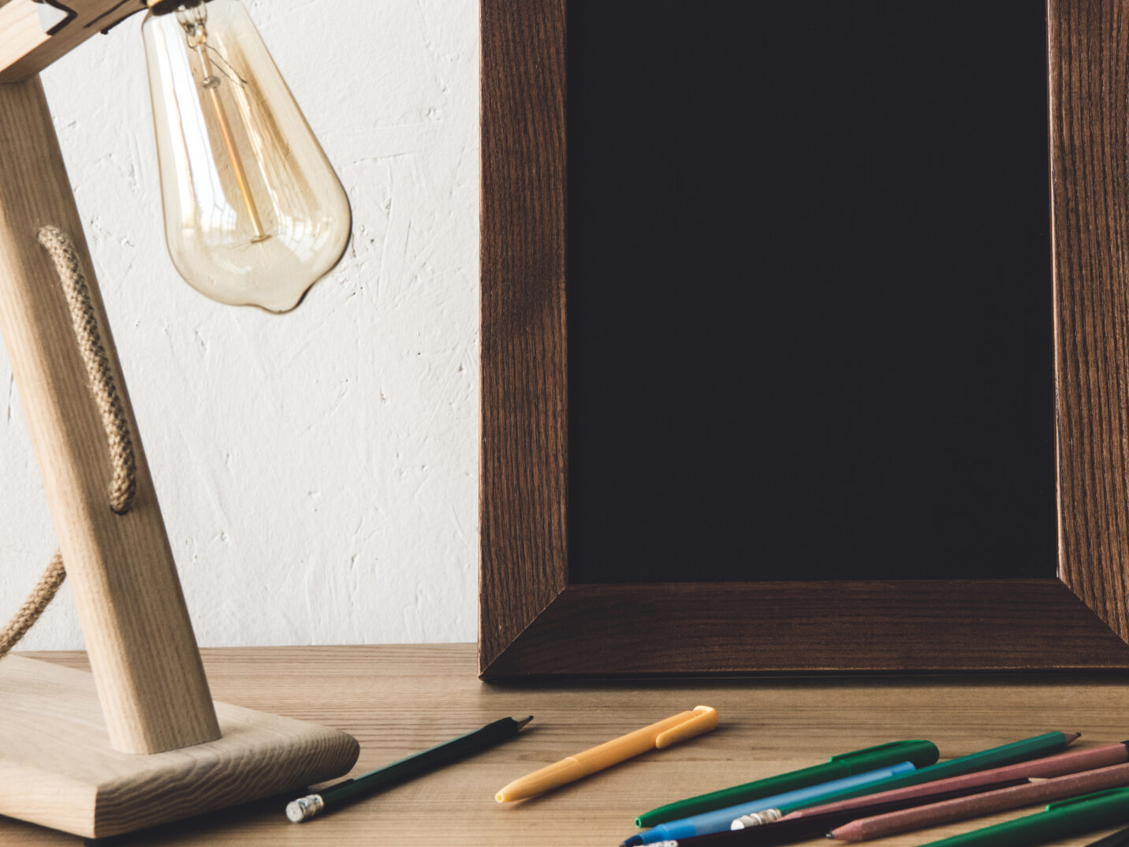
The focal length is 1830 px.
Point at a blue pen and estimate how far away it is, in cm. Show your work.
Pixel: (761, 805)
Opposite edges: (621, 844), (914, 767)
Size in the image = sqrt((914 - 621)^2 + (844 - 767)^2) = 303 px
Physical size ≈ 9.5 cm
Depth = focal length * physical size / size in the image = 1830 * 9.5 / 303 = 57.4 cm
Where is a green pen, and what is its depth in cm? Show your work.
Pixel: (801, 777)
Opposite edges: (635, 822), (934, 745)
Size in the image = sqrt((934 - 635)^2 + (822 - 745)^2) = 309 px
Physical size ≈ 10.5 cm
Depth = focal length * physical size / size in the image = 1830 * 10.5 / 309 = 62.2 cm
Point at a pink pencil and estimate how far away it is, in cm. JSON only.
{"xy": [964, 785], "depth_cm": 60.0}
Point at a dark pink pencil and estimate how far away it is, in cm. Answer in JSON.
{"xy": [1025, 795], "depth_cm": 59.6}
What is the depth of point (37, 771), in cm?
58.3
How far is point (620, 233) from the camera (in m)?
0.76
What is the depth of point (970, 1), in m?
0.76
